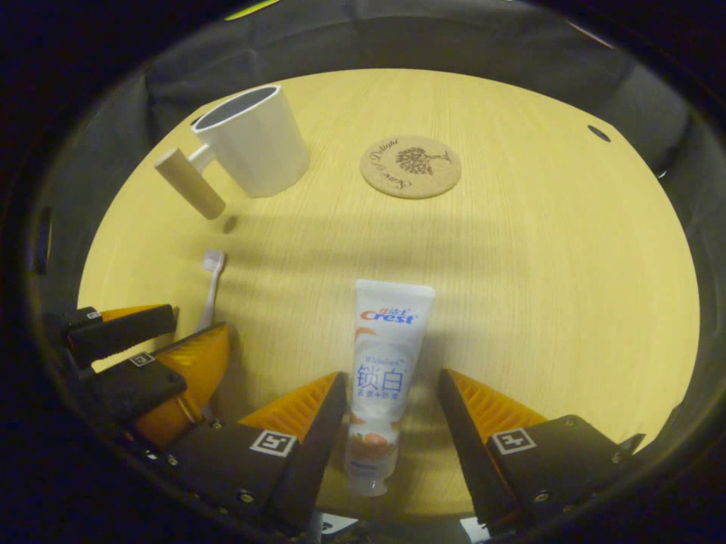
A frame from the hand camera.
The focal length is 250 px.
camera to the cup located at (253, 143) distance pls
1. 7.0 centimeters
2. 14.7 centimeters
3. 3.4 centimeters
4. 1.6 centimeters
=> 2.
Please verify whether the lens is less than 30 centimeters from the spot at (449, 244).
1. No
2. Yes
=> 2.
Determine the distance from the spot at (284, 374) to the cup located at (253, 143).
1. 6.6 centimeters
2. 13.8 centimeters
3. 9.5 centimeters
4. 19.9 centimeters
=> 4.
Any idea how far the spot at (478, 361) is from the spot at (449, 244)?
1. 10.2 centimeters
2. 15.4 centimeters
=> 1.
